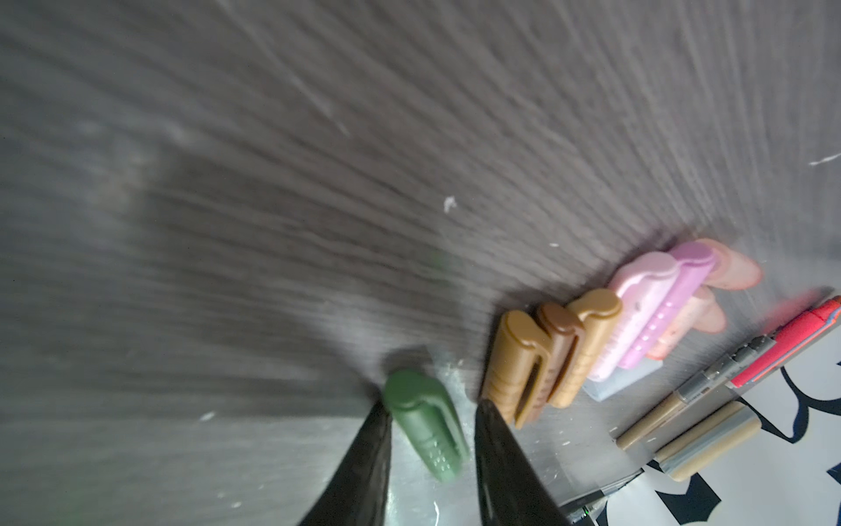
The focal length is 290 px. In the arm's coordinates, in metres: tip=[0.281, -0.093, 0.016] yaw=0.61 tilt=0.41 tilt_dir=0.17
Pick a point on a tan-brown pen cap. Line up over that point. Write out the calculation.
Tan-brown pen cap: at (521, 342)
Spot straight below the gripper: (428, 421)
Error right in the image ≈ 0.026 m
Error up in the image ≈ 0.028 m
Image right, in the arm's axes = (cos(yaw), sin(yaw)) = (cos(0.61), sin(0.61)) = (0.820, 0.573)
Image up, in the arm's axes = (-sin(yaw), cos(yaw)) = (-0.573, 0.820)
Move = error right × image right + error up × image up = 0.026 × (0.820, 0.573) + 0.028 × (-0.573, 0.820) = (0.005, 0.038) m
New position = tip + move = (0.281, -0.093) + (0.005, 0.038) = (0.286, -0.055) m
Length of the move = √(0.005² + 0.038²) = 0.038 m
Lined up before moving (within 0.02 m)? 0.038 ≥ 0.02, so no
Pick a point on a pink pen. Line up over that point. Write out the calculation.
Pink pen: at (693, 256)
Spot straight below the gripper: (428, 421)
Error right in the image ≈ 0.094 m
Error up in the image ≈ 0.037 m
Image right, in the arm's axes = (cos(yaw), sin(yaw)) = (cos(0.61), sin(0.61)) = (0.820, 0.573)
Image up, in the arm's axes = (-sin(yaw), cos(yaw)) = (-0.573, 0.820)
Move = error right × image right + error up × image up = 0.094 × (0.820, 0.573) + 0.037 × (-0.573, 0.820) = (0.056, 0.084) m
New position = tip + move = (0.281, -0.093) + (0.056, 0.084) = (0.337, -0.009) m
Length of the move = √(0.056² + 0.084²) = 0.101 m
Lined up before moving (within 0.02 m)? 0.101 ≥ 0.02, so no
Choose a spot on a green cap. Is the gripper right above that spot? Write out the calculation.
Green cap: at (416, 399)
Spot straight below the gripper: (428, 421)
Error right in the image ≈ -0.005 m
Error up in the image ≈ 0.016 m
Image right, in the arm's axes = (cos(yaw), sin(yaw)) = (cos(0.61), sin(0.61)) = (0.820, 0.573)
Image up, in the arm's axes = (-sin(yaw), cos(yaw)) = (-0.573, 0.820)
Move = error right × image right + error up × image up = -0.005 × (0.820, 0.573) + 0.016 × (-0.573, 0.820) = (-0.013, 0.010) m
New position = tip + move = (0.281, -0.093) + (-0.013, 0.010) = (0.268, -0.083) m
Length of the move = √((-0.013)² + 0.010²) = 0.016 m
Lined up (within 0.02 m)? 0.016 < 0.02, so yes
